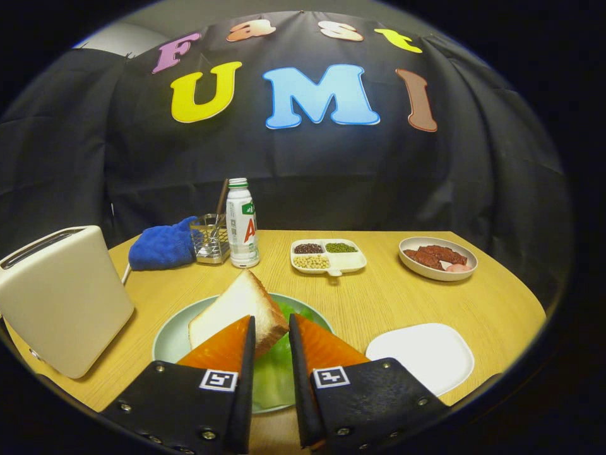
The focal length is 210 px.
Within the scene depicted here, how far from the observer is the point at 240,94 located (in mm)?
546

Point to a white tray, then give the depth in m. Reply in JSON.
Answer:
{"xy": [423, 354], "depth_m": 0.167}

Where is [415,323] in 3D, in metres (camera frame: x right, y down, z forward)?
(0.172, 0.155, 0.238)

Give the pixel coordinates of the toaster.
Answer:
(60, 297)

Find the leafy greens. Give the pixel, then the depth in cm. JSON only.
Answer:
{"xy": [272, 373], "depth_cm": 14.7}

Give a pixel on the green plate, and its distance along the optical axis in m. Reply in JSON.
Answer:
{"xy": [169, 344], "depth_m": 0.161}

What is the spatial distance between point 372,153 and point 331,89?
27.5 centimetres

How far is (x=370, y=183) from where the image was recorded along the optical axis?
2.045 ft

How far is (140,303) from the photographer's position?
24.5 centimetres

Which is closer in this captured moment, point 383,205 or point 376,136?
point 376,136

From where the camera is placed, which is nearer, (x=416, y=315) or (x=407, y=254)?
(x=416, y=315)

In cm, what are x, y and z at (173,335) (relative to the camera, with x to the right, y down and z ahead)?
(-14.9, 14.8, 17.8)

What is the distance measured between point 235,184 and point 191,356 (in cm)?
36.1

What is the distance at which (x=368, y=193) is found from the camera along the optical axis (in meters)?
0.64

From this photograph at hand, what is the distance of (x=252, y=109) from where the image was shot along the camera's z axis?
0.56m

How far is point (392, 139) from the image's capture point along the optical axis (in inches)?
22.42

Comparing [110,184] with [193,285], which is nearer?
[193,285]

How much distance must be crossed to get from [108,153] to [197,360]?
1114mm

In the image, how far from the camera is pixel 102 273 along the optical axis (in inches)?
6.17

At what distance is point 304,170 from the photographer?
616 mm

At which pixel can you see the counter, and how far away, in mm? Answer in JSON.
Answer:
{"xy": [379, 297], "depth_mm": 312}

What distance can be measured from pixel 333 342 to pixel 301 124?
25.34 inches

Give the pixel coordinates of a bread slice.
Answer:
(233, 309)
